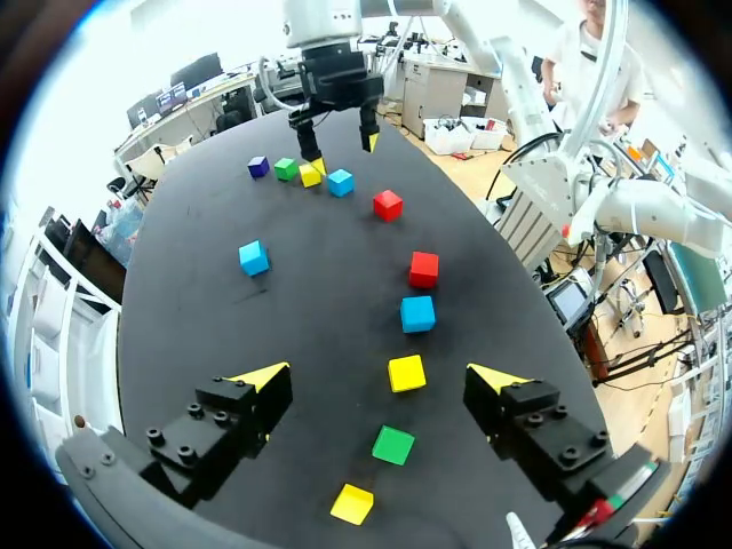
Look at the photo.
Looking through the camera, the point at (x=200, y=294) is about 28.0cm away.
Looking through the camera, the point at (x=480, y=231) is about 34.2cm away.
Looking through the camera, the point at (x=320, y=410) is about 21.9cm away.
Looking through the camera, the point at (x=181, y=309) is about 26.7cm away.
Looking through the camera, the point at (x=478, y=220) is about 35.5cm away.
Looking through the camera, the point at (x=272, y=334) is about 25.8cm away.
